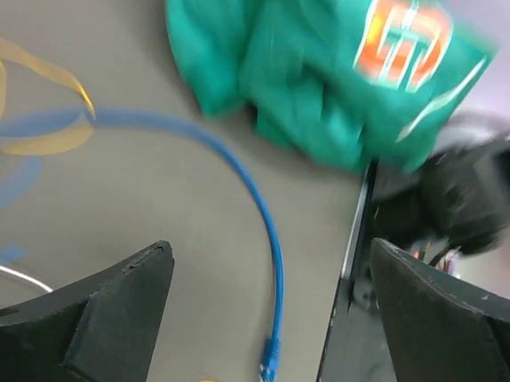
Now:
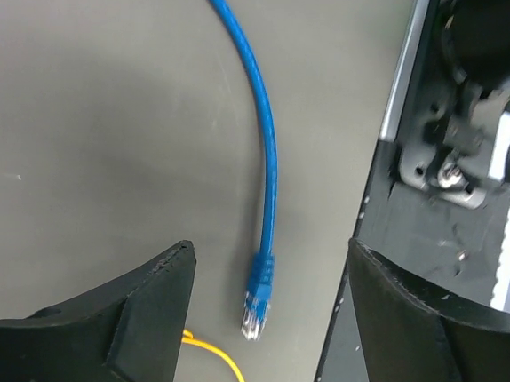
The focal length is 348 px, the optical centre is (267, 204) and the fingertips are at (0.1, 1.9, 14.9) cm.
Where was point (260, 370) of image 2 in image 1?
out of view
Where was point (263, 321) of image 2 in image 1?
out of view
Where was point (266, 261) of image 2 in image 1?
[275, 343]
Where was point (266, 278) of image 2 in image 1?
[275, 354]
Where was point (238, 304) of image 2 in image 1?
[255, 376]
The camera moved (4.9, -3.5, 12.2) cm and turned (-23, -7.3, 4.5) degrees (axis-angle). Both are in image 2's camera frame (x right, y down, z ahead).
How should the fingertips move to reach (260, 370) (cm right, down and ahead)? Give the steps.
Match in image 1: out of view, so can't triangulate
Estimated depth ≈ 18.4 cm
Right of the camera = (x − centre x) × depth ÷ focal length = (260 − 267) × 18.4 ÷ 348 = -0.4 cm
Down from the camera = (y − centre y) × depth ÷ focal length = (370 − 204) × 18.4 ÷ 348 = 8.8 cm
Offset = (right, down, depth) − fingertips = (-0.4, 8.8, 18.4) − (0.1, 1.9, 14.9) = (-0.5, 6.9, 3.5) cm
If I closed now, would that point be between the fingertips? no
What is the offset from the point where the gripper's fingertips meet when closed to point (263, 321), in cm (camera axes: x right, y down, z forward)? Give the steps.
Match in image 1: out of view, so can't triangulate
Estimated depth ≈ 18.2 cm
Right of the camera = (x − centre x) × depth ÷ focal length = (263 − 267) × 18.2 ÷ 348 = -0.2 cm
Down from the camera = (y − centre y) × depth ÷ focal length = (321 − 204) × 18.2 ÷ 348 = 6.1 cm
Offset = (right, down, depth) − fingertips = (-0.2, 6.1, 18.2) − (0.1, 1.9, 14.9) = (-0.3, 4.2, 3.3) cm
If I closed now, would that point be between the fingertips? no
